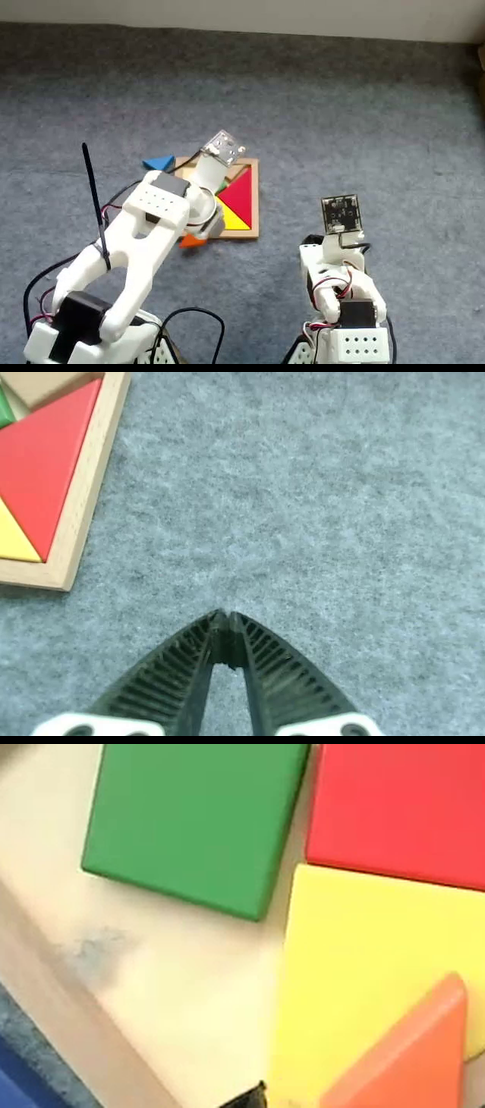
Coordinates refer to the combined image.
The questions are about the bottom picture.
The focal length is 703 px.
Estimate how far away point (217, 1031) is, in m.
0.144
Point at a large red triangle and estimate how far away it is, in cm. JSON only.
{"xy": [464, 771], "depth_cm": 12.2}
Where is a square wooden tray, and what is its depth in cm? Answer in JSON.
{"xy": [27, 941], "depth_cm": 13.8}
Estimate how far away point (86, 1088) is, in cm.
15.2
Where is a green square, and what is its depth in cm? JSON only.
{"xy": [199, 796], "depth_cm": 12.6}
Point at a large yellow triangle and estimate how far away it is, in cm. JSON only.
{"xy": [432, 966], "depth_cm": 13.0}
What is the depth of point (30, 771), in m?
0.136
